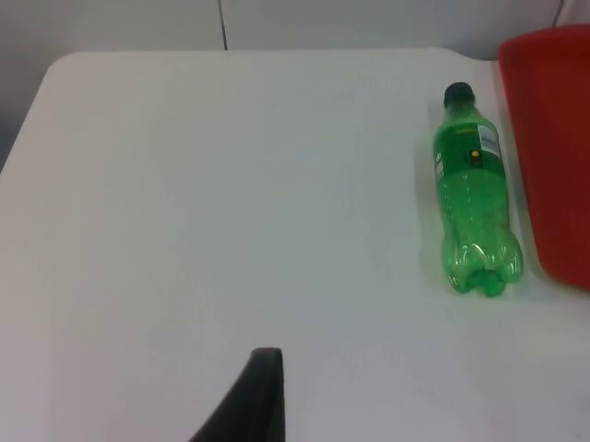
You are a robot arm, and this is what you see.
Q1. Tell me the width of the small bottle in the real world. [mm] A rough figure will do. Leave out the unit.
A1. 58

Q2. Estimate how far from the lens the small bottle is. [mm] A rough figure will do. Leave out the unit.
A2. 481

